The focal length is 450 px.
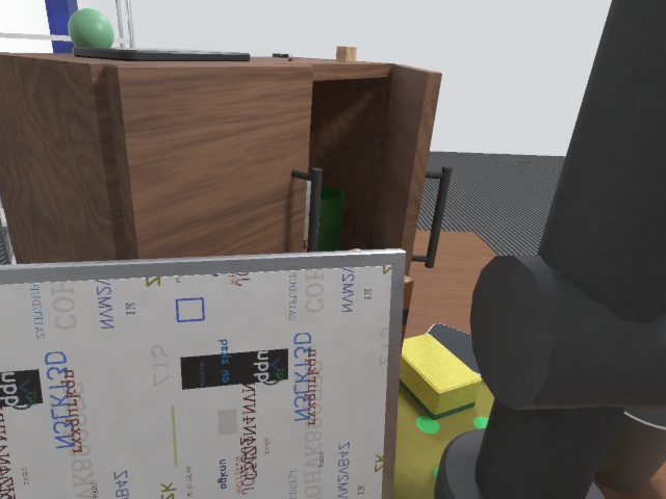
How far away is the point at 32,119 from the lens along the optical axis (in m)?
0.330

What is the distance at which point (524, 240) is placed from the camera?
2.694 m

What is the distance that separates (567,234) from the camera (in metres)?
0.261

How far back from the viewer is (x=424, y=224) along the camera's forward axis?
282.7 cm

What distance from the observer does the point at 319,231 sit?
692 mm

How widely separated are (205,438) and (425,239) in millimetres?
704

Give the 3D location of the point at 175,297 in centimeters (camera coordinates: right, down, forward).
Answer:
(-8.9, 2.7, 24.8)

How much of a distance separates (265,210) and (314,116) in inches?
13.19

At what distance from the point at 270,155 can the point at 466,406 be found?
0.329 m

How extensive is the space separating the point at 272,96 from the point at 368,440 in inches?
12.05

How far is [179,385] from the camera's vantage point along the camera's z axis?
25.9 cm

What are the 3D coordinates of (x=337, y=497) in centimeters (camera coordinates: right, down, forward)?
(0.3, 16.8, 30.5)

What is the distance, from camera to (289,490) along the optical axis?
0.293 meters

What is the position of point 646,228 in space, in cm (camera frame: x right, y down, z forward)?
(15.5, -1.1, 23.5)

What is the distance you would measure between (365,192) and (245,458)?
0.520 meters

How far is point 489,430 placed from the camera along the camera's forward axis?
34.1 cm

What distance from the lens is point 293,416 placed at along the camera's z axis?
11.15 inches
